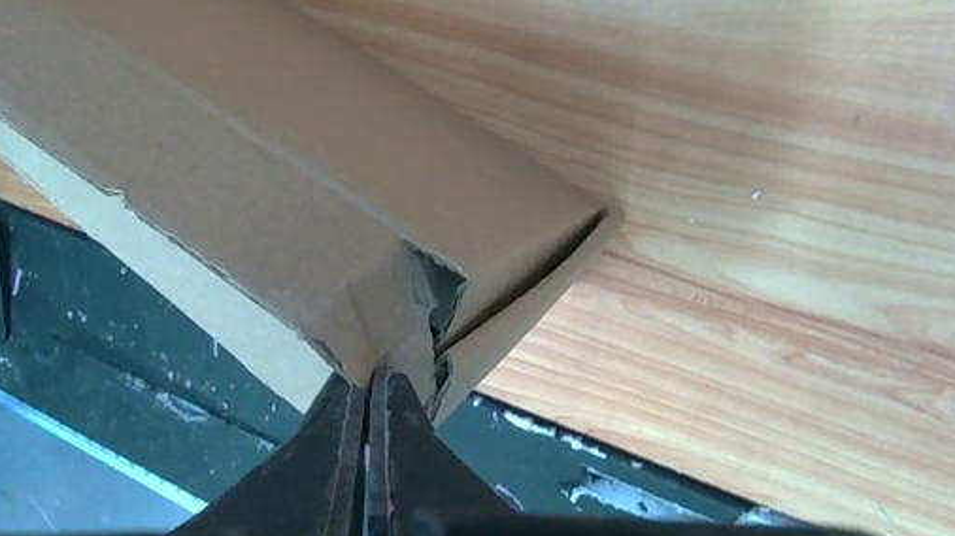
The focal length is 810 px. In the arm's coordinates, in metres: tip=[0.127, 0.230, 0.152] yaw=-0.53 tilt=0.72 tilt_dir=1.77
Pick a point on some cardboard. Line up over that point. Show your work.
Cardboard: pixel (353, 234)
Spot straight below the gripper: (574, 216)
Gap right in the image ≈ -0.007 m
Gap up in the image ≈ 0.025 m (measured in the arm's xy plane; from this camera angle, the point appears below the landing spot)
Image right, in the arm's axes = (cos(yaw), sin(yaw)) = (cos(-0.53), sin(-0.53)) = (0.863, -0.506)
Image up, in the arm's axes = (-sin(yaw), cos(yaw)) = (0.506, 0.863)
Move = gap right × image right + gap up × image up = -0.007 × (0.863, -0.506) + 0.025 × (0.506, 0.863) = (0.007, 0.025) m
Goal = tip + move = (0.127, 0.230) + (0.007, 0.025) = (0.134, 0.255) m
Distance to move = √(0.007² + 0.025²) = 0.026 m
Lined up before moving (within 0.02 m)? 0.026 ≥ 0.02, so no
